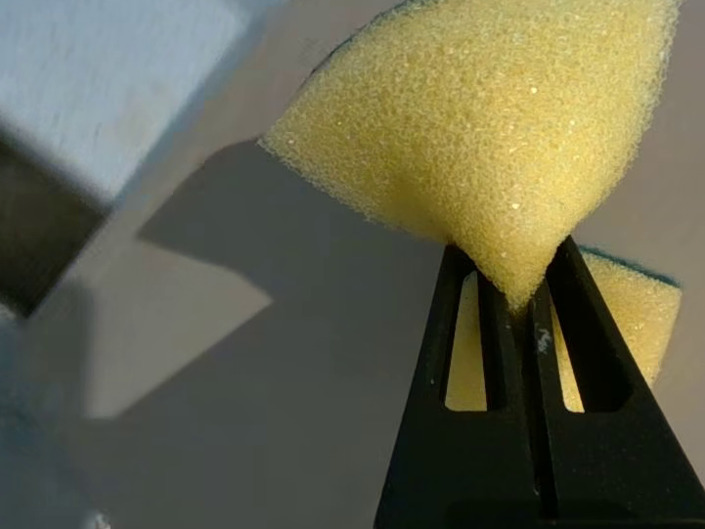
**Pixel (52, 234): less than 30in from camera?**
yes

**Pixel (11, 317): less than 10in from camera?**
no

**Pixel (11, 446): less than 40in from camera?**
yes

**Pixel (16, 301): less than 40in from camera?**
yes

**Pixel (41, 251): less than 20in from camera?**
yes

